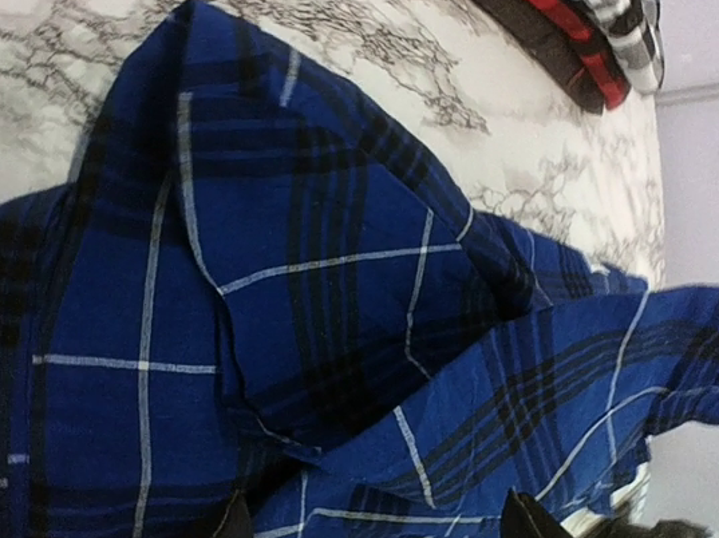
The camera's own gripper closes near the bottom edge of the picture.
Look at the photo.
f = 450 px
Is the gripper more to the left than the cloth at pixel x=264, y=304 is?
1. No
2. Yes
1
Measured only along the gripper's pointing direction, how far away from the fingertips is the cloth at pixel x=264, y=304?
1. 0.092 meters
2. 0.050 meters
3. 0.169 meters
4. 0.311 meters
1
